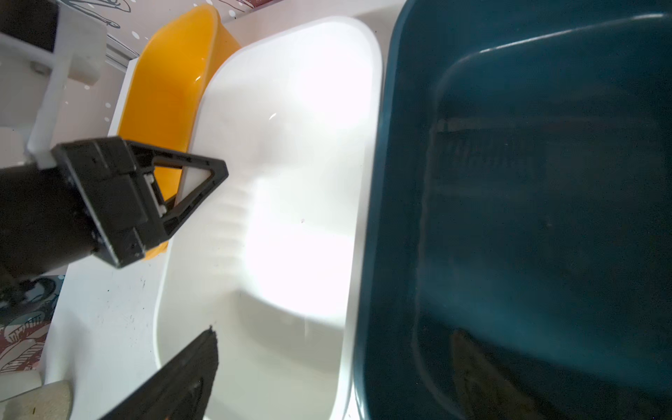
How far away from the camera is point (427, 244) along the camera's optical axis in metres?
0.155

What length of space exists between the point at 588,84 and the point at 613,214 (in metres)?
0.068

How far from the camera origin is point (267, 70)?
0.193m

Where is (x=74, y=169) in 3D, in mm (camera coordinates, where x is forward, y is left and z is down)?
(119, 132, -17)

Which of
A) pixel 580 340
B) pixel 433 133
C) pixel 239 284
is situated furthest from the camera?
pixel 239 284

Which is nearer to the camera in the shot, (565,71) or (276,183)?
(565,71)

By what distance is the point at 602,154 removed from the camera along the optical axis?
0.122 m

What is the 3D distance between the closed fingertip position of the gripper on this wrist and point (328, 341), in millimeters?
93

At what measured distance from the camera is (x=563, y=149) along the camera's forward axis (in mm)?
130

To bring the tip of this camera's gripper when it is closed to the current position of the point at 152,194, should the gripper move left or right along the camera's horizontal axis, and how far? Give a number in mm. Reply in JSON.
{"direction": "left", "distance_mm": 114}

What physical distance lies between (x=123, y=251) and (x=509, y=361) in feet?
0.727

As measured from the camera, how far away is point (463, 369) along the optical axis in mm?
85

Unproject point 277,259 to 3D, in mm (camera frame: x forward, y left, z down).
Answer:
(211, 52, 44)

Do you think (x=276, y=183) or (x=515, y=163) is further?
(x=276, y=183)

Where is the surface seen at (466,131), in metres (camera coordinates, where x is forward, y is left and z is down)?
(0.155, -0.087, -0.046)

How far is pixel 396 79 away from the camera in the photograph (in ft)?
0.378

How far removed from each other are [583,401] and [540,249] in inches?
2.68

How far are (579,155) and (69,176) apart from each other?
270 mm

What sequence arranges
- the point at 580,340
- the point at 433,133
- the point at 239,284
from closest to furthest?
1. the point at 580,340
2. the point at 433,133
3. the point at 239,284

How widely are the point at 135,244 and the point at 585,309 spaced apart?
24.5 cm

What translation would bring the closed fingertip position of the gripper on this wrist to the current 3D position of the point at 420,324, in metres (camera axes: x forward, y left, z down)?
(0.054, -0.055, 0.019)

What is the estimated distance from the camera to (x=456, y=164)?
0.155m

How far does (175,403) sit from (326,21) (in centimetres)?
19.4

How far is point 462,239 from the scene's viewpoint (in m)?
0.146

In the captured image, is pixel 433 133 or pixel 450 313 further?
pixel 433 133

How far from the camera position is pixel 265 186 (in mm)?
229

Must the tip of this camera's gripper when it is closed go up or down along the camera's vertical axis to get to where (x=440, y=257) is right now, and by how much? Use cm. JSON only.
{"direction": "up", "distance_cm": 2.0}
